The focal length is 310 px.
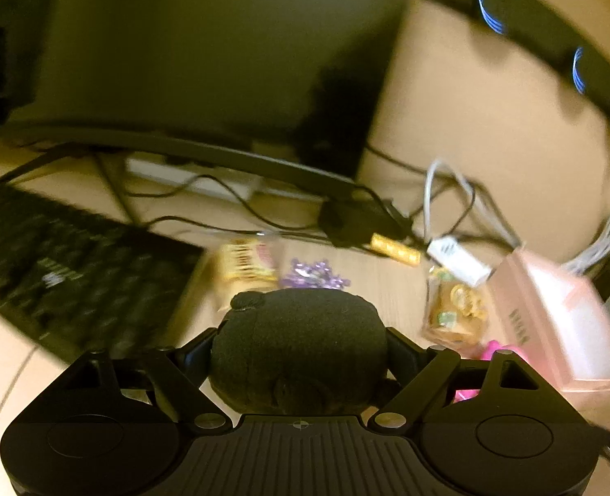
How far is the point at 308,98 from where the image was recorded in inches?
7.69

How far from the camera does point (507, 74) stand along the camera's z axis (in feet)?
0.90

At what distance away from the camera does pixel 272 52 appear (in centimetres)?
17.5

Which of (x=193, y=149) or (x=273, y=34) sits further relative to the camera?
(x=193, y=149)

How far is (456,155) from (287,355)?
1.182 feet

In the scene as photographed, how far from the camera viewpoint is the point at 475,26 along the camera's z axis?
244mm

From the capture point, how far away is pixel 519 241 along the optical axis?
41.9 centimetres

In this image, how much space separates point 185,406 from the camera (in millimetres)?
65

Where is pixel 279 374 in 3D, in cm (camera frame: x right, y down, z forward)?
(-0.9, 4.3, 9.9)

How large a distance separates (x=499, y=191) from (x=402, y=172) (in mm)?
160

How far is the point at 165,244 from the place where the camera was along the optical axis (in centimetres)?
21.5

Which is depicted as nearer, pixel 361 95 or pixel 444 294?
pixel 361 95

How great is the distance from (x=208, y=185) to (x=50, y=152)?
0.758 ft

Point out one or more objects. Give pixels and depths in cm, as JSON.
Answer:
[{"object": "dark plush toy", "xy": [298, 340], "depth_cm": 10.3}, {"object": "desk", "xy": [392, 299], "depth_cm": 28.5}]

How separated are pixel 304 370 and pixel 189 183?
275 millimetres

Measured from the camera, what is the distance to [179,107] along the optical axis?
192mm

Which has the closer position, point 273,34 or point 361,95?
point 273,34

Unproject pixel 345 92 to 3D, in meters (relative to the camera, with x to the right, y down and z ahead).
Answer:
(0.029, -0.108, 0.193)
